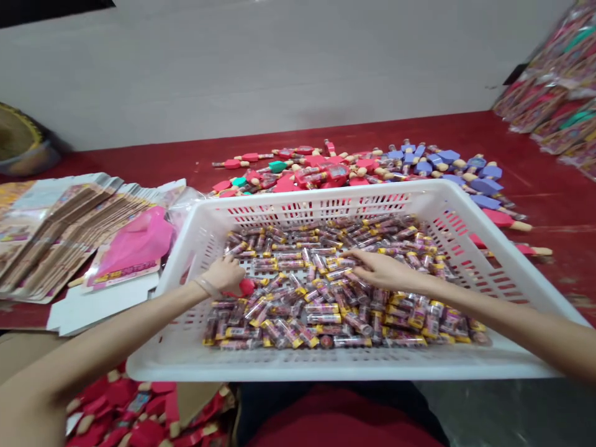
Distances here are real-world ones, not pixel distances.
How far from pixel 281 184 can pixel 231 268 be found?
380 mm

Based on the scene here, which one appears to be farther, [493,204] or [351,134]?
[351,134]

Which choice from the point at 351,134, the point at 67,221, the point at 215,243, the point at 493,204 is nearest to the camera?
the point at 215,243

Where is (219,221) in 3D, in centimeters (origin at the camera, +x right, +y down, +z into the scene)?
(-21.8, -0.7, 53.4)

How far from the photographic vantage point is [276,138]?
3.488 feet

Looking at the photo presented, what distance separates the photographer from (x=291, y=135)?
1070 millimetres

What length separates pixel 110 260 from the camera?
570 millimetres

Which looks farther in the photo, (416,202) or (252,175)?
(252,175)

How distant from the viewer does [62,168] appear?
1.075 m

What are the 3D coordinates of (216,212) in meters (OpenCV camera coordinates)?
(-0.218, -0.041, 0.515)

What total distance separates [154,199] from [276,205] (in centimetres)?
56.1

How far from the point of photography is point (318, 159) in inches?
25.24

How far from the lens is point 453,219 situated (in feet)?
1.432

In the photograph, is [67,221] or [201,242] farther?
[67,221]

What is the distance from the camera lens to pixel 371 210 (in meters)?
0.541

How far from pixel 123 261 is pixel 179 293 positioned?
0.411 meters

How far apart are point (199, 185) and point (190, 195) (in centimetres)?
16.7

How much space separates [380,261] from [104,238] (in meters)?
0.864

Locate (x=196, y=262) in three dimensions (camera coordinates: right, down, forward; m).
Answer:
(-0.228, 0.115, 0.428)

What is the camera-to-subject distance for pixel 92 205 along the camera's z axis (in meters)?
0.679

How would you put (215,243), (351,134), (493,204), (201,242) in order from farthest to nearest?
(351,134) → (493,204) → (215,243) → (201,242)

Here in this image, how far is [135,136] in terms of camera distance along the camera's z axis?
1187 mm

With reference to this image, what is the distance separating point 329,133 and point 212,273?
1064mm
